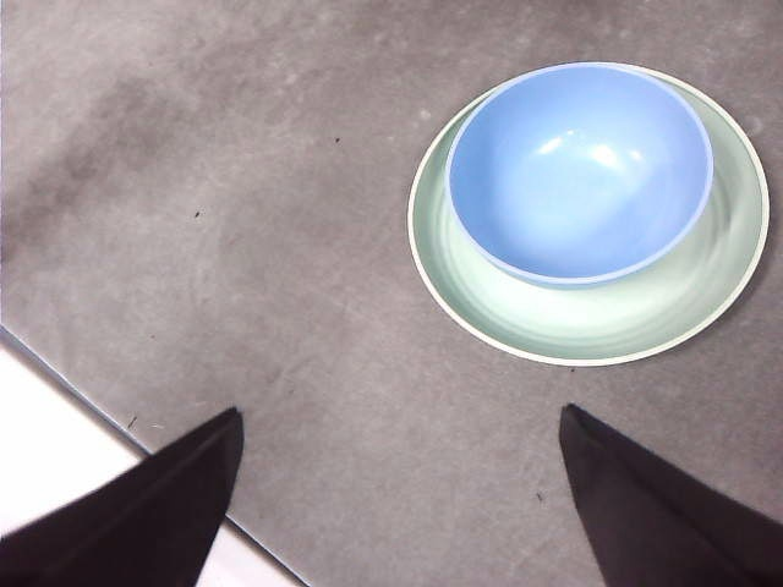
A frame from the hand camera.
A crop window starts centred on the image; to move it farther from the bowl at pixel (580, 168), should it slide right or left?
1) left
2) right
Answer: 1
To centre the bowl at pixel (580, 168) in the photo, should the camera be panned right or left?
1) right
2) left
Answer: 1
